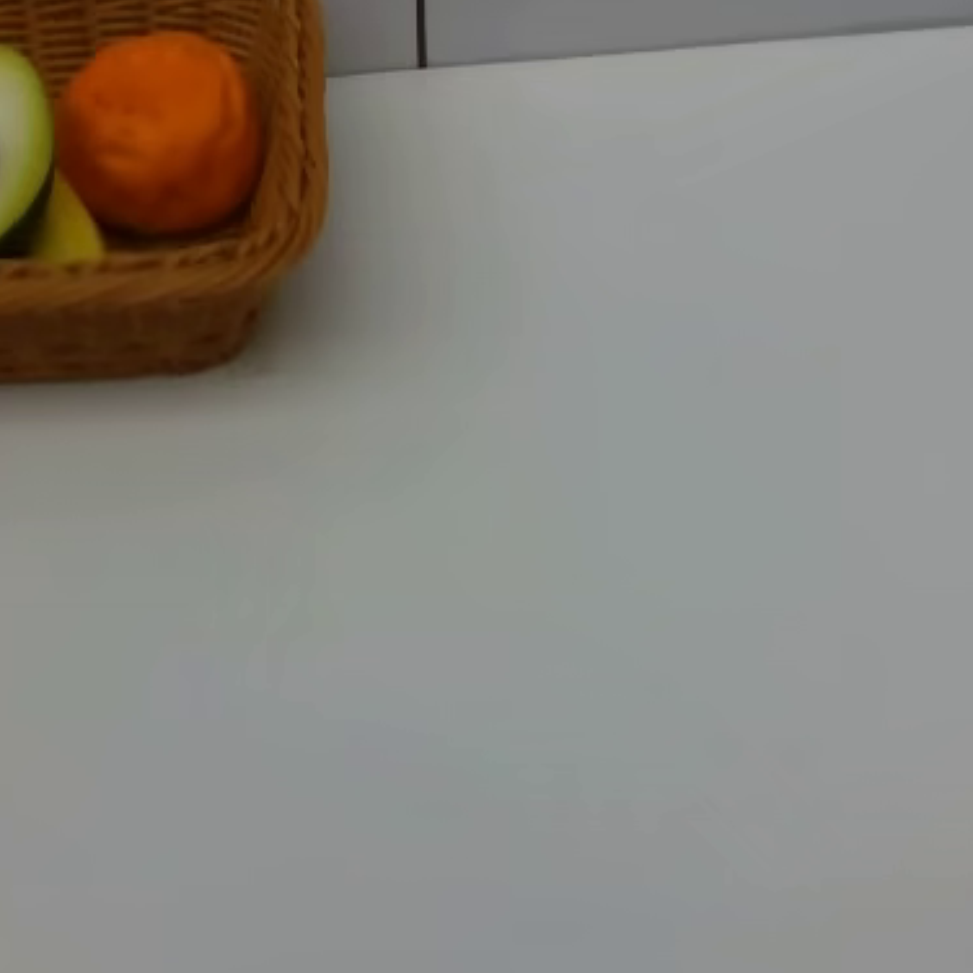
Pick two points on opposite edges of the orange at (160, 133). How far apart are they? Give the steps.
Physical span ≈ 7.1 cm
Endpoints: (160, 34), (160, 234)
Span in pixels = 234 - 34 = 200 px
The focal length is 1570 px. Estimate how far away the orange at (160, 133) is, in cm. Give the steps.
Distance = focal length · physical span / span in pixels = 1570 · 7.1 / 200 = 55.7 cm
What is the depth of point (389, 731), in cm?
45.5
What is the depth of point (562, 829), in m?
0.43
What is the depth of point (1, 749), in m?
0.46
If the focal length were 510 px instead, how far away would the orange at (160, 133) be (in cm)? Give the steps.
Distance = focal length · physical span / span in pixels = 510 · 7.1 / 200 = 18.1 cm
